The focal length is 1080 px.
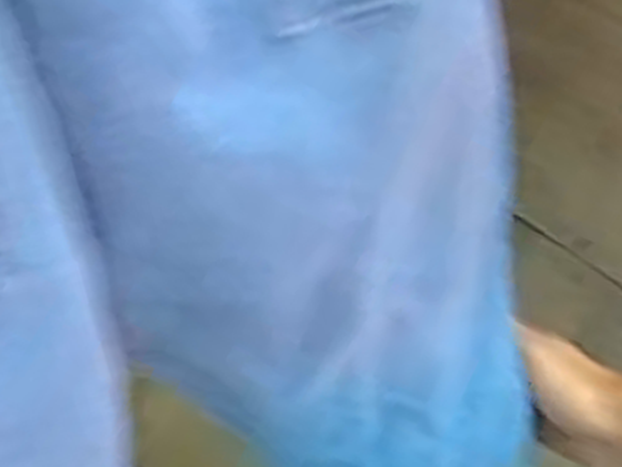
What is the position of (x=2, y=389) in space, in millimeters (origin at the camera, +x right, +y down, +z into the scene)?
(-60, 31, 223)

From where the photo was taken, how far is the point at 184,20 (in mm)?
236

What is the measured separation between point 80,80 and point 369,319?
154 millimetres

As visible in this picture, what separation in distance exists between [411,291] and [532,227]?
1.572 m

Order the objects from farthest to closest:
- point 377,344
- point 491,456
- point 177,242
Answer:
1. point 491,456
2. point 377,344
3. point 177,242

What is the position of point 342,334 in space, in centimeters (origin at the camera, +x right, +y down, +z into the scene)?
(1.1, 3.3, 35.9)

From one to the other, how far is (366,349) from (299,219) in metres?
0.093

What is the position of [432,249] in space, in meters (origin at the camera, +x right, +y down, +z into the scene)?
(0.040, 0.005, 0.354)

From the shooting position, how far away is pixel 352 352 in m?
0.373

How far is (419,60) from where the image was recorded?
0.286 meters

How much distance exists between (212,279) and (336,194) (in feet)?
0.146

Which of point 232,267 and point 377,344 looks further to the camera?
point 377,344

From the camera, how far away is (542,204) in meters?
1.934

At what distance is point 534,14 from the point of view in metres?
2.130

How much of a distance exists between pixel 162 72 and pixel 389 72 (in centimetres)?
6.5

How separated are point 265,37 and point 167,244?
66mm

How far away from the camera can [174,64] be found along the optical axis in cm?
24.3

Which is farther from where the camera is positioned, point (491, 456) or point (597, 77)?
point (597, 77)

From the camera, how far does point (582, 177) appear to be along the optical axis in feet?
6.518

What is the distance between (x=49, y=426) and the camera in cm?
24.2

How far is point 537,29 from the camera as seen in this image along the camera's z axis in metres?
2.125

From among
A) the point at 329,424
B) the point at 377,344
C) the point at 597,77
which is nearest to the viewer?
the point at 377,344

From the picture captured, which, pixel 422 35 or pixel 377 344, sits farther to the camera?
pixel 377 344
